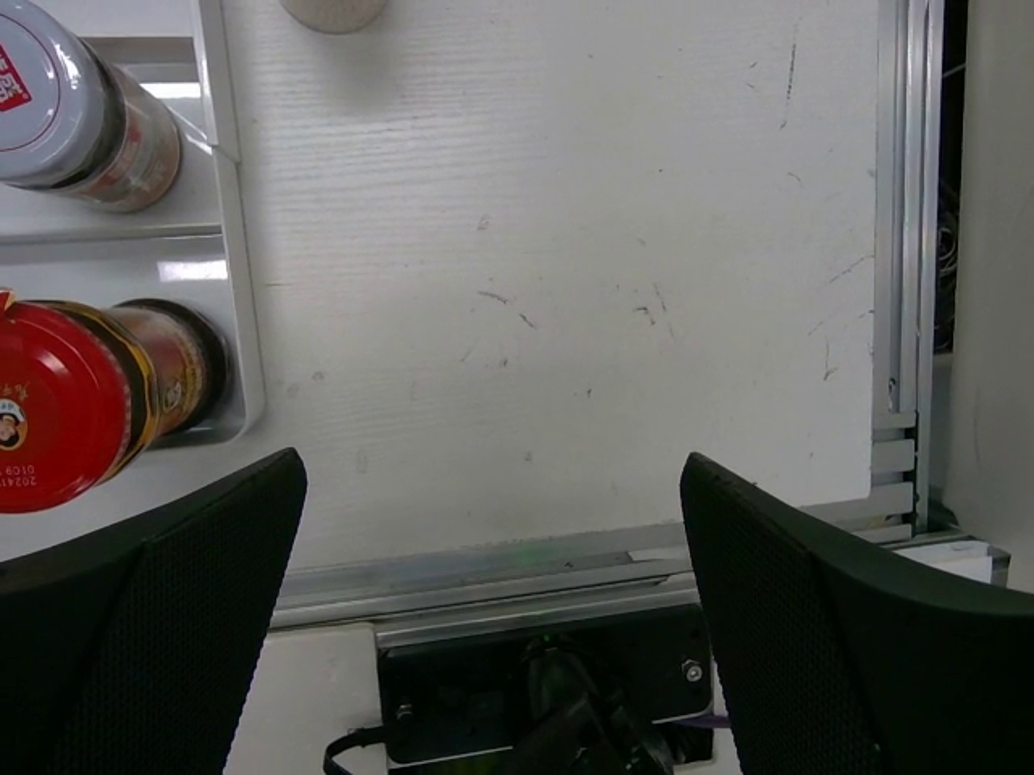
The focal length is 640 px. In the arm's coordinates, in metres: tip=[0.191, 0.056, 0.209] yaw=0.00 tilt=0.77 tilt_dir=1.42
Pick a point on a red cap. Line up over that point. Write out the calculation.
Red cap: at (67, 407)
Going straight down, the gripper lands at: (454, 378)
Offset right in the image ≈ -0.123 m
Offset up in the image ≈ 0.006 m, after correcting for the viewing angle (in raw pixels, the point is below the landing spot)
Image right, in the arm's axes = (cos(yaw), sin(yaw)) = (cos(0.00), sin(0.00)) = (1.000, 0.000)
Image up, in the arm's axes = (-sin(yaw), cos(yaw)) = (0.000, 1.000)
Move = offset right × image right + offset up × image up = -0.123 × (1.000, 0.000) + 0.006 × (0.000, 1.000) = (-0.123, 0.006) m
Goal = tip + move = (0.191, 0.056) + (-0.123, 0.006) = (0.068, 0.062) m
Length of the move = √((-0.123)² + 0.006²) = 0.123 m
Lined up before moving (within 0.02 m)? 0.123 ≥ 0.02, so no
